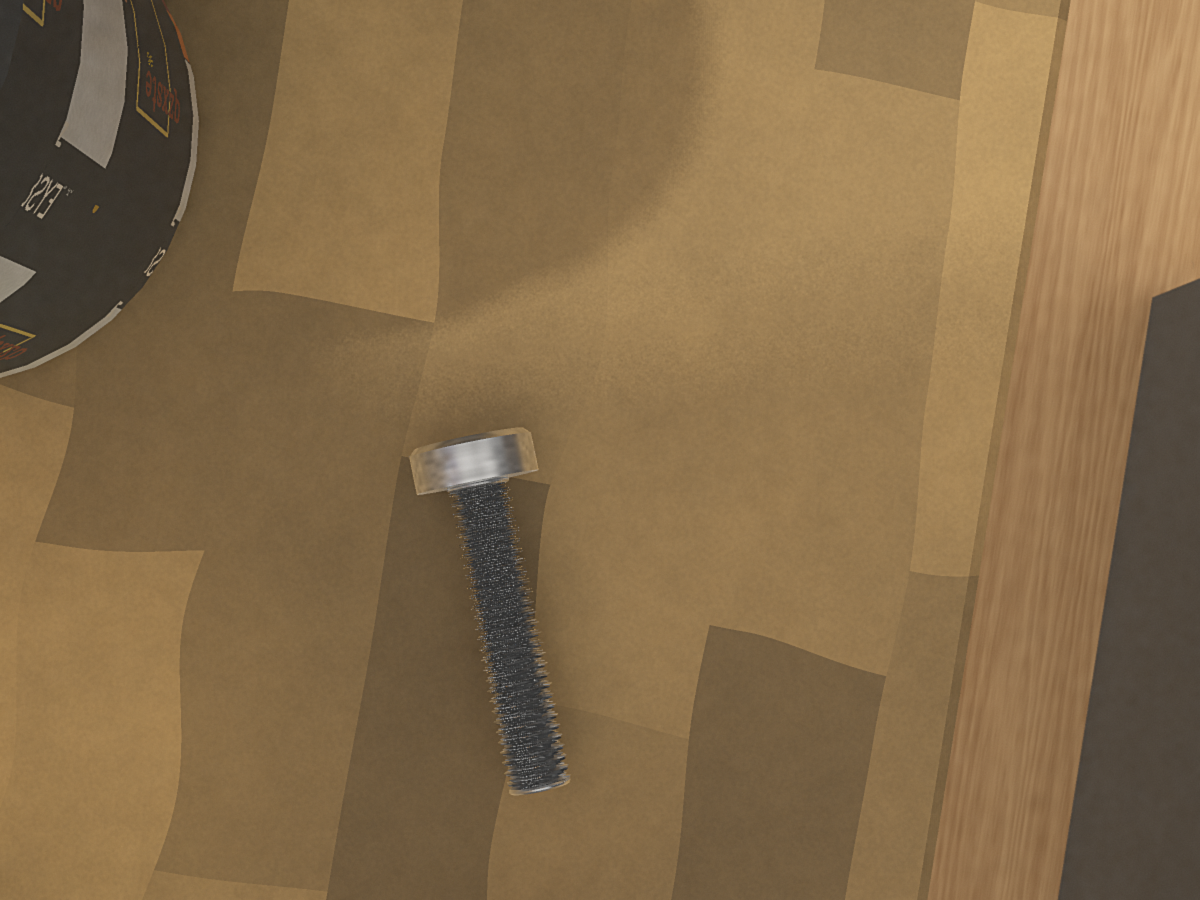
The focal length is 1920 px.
Looking from the camera, how much further away is point (528,687) than point (112,24)? Answer in m. Return JSON. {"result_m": 0.043}
For point (960,381) and point (38,25), whose distance to the camera is larger? Return JSON. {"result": "point (960,381)"}
Could you estimate how far the bolt seen at (500,595) is from the camera? Answer in m. Return JSON. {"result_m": 0.289}
Work out how far point (494,474) is from the camera's viewpoint. Answer in m. Return JSON. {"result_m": 0.285}
what depth is point (378,425) at
Answer in m. Return JSON. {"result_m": 0.303}
Compute the depth of point (357,269) in camera coordinates. Answer in m. Return JSON. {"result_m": 0.304}
